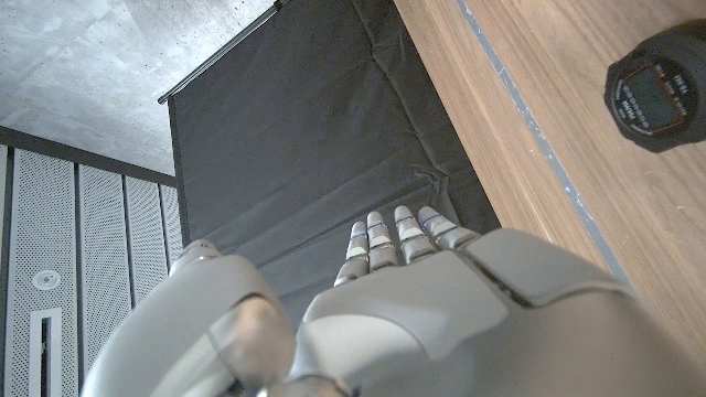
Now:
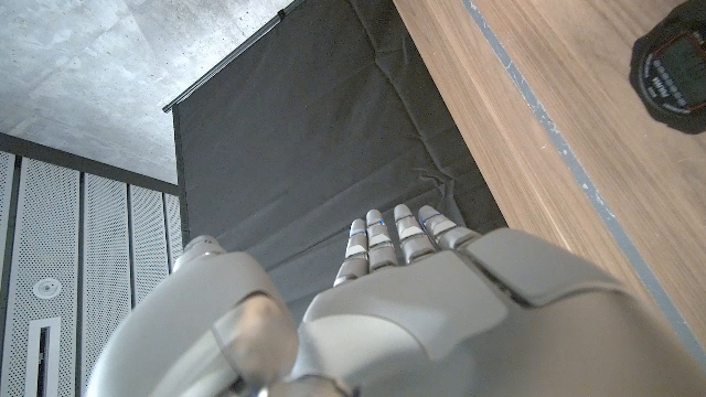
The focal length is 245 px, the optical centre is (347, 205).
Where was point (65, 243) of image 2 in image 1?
[62, 235]
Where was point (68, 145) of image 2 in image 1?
[61, 135]
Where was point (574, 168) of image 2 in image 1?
[558, 172]
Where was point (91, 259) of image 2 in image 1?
[88, 251]
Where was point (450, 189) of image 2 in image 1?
[444, 185]
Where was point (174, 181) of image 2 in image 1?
[170, 172]
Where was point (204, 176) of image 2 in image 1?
[202, 170]
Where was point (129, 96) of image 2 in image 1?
[123, 86]
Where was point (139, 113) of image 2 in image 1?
[133, 103]
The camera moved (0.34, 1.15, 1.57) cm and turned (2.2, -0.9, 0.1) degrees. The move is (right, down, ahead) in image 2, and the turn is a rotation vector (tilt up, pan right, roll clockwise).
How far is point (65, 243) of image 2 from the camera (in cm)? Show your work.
In image 1: (62, 235)
Lens distortion: small
Without the rotation = (62, 235) rotated by (-2.2, 0.9, -0.1) degrees = (69, 244)
Shift in x = 69 − 65 = 4 px, too small to triangulate
Estimated depth ≈ 104.9 cm
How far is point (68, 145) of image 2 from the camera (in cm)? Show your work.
In image 1: (61, 135)
Lens distortion: small
Without the rotation = (61, 135) rotated by (-2.2, 0.9, -0.1) degrees = (73, 147)
Shift in x = 73 − 68 = 5 px, too small to triangulate
Estimated depth ≈ 115.9 cm
